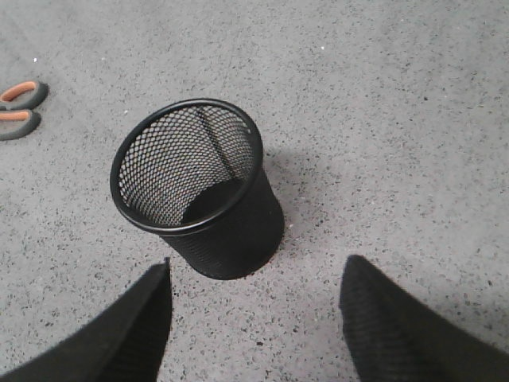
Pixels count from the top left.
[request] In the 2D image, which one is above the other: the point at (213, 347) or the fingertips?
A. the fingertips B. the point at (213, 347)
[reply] A.
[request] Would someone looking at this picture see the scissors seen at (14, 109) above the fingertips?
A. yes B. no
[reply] A.
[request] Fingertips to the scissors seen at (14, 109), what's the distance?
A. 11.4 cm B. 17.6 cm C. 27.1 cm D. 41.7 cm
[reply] D.
